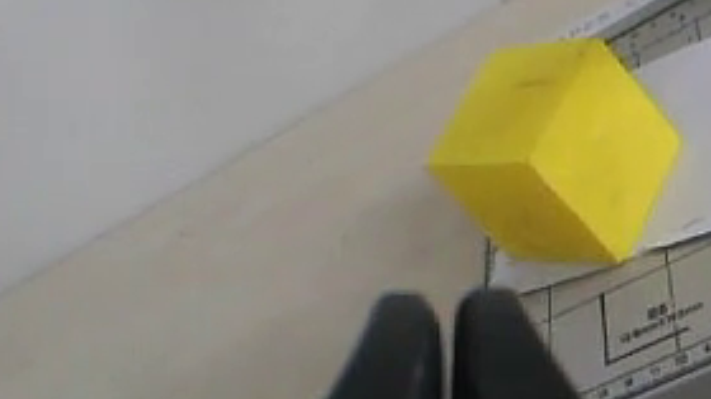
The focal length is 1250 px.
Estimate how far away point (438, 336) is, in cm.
10.8
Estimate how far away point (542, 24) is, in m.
0.70
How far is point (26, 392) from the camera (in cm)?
79.4
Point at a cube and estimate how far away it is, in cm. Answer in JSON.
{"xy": [559, 151], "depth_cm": 44.3}
